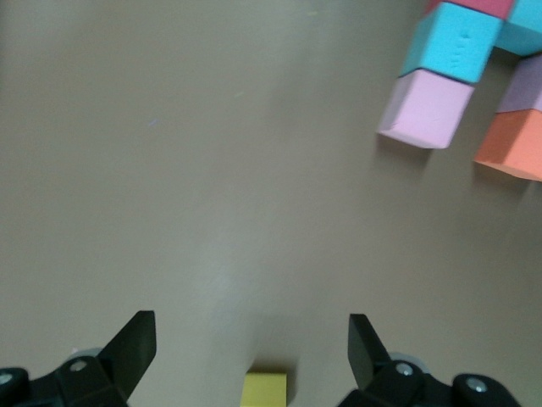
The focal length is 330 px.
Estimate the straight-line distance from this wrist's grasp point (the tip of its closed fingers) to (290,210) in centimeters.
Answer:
26.2

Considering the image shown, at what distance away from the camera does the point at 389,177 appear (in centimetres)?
40.4

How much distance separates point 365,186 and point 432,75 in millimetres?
141

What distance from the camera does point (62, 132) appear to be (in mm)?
411

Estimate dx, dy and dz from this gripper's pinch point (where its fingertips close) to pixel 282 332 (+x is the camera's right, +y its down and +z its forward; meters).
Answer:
(0.022, 0.112, 0.290)

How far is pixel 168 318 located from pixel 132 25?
14.87 inches

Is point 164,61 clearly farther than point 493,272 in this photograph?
No

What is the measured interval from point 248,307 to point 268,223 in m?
0.122

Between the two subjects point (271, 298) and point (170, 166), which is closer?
point (170, 166)

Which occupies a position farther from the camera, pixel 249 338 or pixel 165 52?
pixel 249 338

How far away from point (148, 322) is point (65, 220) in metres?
0.371

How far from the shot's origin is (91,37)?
38.5 cm

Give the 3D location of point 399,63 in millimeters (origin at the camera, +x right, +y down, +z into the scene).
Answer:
(145, -166, 376)

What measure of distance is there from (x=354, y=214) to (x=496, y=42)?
244 mm

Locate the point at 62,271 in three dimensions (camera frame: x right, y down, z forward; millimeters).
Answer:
(-294, 90, 453)

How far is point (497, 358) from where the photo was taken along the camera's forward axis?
0.447 meters

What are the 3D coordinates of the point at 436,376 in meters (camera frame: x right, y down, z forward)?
(0.229, 0.239, 0.457)

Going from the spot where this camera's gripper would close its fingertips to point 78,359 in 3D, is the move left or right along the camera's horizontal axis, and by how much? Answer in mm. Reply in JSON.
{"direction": "left", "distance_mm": 54}

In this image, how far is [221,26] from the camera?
37.6cm

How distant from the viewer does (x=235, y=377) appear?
47.4 cm

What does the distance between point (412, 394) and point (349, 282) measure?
0.350 meters

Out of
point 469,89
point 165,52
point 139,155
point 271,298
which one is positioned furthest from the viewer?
point 271,298

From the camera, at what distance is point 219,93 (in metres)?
0.392

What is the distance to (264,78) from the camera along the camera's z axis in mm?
386

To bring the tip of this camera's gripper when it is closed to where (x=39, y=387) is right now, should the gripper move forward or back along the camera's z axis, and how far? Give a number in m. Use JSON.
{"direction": "back", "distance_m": 0.063}

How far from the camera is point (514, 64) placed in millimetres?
371

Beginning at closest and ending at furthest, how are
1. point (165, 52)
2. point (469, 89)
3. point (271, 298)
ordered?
point (469, 89) → point (165, 52) → point (271, 298)
